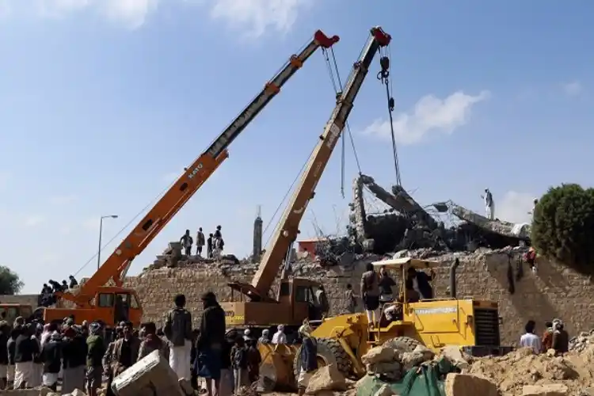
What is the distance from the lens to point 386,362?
8578mm

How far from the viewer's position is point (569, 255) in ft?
55.4

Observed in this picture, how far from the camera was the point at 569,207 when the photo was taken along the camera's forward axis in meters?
17.7

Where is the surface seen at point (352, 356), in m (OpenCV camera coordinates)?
(0.97, 2.79, 11.84)

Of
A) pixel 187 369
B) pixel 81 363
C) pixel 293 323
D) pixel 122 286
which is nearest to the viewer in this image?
pixel 187 369

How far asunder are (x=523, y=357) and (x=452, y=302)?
1906 millimetres

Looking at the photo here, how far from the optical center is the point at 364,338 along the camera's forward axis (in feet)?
40.0

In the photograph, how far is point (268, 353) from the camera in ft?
38.4

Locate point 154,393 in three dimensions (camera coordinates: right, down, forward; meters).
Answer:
(-1.58, 2.16, 7.45)

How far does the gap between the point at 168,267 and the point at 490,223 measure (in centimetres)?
1159

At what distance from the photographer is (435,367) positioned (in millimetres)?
8031

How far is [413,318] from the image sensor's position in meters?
11.4

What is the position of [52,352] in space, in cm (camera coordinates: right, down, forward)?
(-388, 245, 1070)

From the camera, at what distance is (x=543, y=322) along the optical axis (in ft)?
57.1

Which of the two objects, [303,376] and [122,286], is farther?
[122,286]

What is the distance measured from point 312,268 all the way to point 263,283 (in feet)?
16.4

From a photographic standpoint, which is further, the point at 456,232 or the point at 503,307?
the point at 456,232

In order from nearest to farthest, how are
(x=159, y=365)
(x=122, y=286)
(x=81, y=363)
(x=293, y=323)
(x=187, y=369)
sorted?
(x=159, y=365), (x=187, y=369), (x=81, y=363), (x=293, y=323), (x=122, y=286)

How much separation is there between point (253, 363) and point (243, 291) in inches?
231

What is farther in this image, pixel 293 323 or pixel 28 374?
pixel 293 323

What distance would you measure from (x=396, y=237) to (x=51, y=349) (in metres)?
14.9

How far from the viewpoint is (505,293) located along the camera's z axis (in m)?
18.0

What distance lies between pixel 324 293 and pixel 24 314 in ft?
33.1
